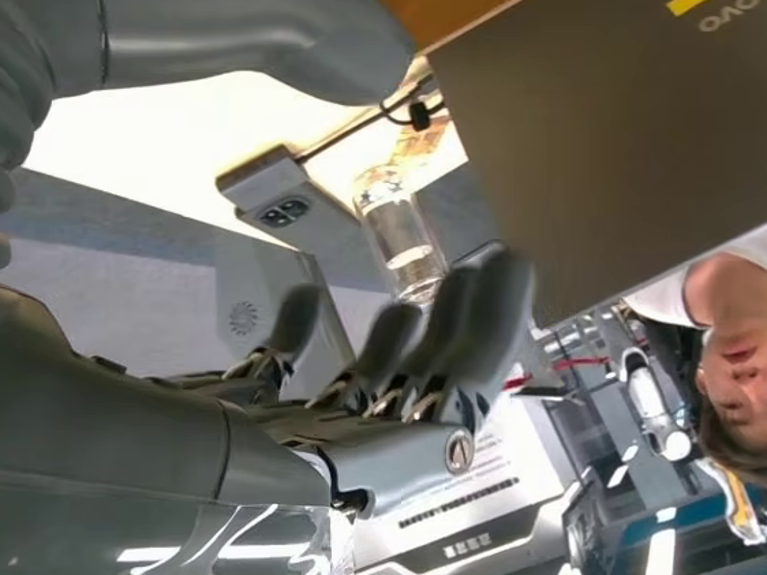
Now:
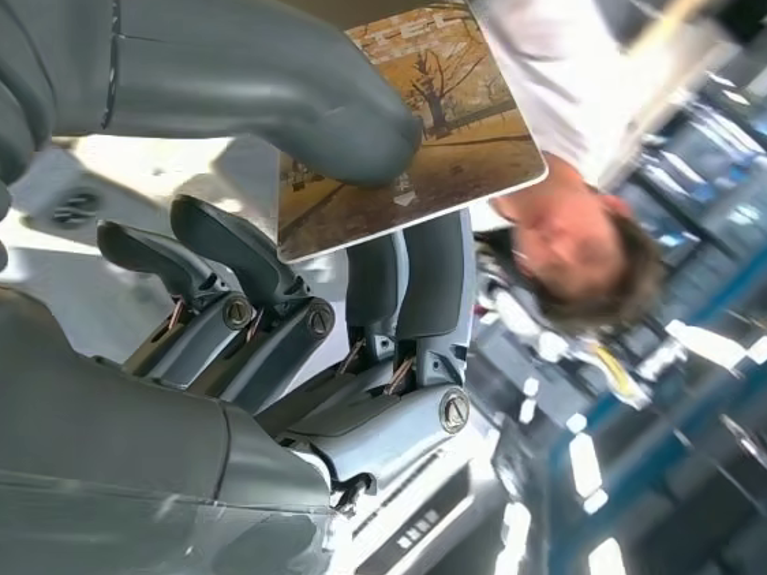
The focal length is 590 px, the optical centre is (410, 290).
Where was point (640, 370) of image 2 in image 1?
out of view
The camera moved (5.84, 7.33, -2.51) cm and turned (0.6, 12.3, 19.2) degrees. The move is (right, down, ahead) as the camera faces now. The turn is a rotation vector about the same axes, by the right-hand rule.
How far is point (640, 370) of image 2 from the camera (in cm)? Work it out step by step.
Same point in image 1: out of view, so can't triangulate
Depth: about 209.2 cm
